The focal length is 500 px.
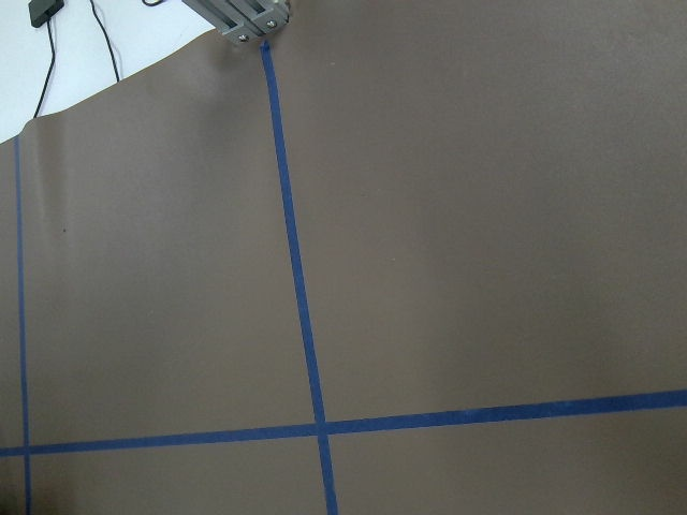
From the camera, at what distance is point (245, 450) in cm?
44.5

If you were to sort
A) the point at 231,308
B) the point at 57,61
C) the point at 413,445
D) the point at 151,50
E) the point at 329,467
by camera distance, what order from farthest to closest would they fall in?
1. the point at 57,61
2. the point at 151,50
3. the point at 231,308
4. the point at 329,467
5. the point at 413,445

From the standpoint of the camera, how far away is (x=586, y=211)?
34.2 centimetres

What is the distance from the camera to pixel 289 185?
45.2 centimetres

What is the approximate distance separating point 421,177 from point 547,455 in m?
0.222

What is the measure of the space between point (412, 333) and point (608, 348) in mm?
135

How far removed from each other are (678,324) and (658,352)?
22 mm

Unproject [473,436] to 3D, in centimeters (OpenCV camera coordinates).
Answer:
(9.5, 13.1, 36.0)

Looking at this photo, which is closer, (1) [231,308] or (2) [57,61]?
(1) [231,308]

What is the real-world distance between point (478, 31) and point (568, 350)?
0.822 feet

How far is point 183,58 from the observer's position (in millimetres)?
527

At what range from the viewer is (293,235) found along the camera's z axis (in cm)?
44.5

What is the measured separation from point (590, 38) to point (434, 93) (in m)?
0.116

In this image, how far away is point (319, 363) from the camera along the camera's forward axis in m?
0.421

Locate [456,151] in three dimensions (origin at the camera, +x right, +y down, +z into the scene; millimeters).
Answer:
(88, -81, 387)

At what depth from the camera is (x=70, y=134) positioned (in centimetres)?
59.9

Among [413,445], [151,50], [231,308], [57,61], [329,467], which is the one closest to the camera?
[413,445]

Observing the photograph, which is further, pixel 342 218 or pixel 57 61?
pixel 57 61

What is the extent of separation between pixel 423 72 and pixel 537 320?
216 millimetres

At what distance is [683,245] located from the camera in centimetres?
31.5

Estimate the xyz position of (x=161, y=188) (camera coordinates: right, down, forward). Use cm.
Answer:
(-19.2, -7.1, 52.3)

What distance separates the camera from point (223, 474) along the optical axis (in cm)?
45.2

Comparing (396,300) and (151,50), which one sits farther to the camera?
(151,50)
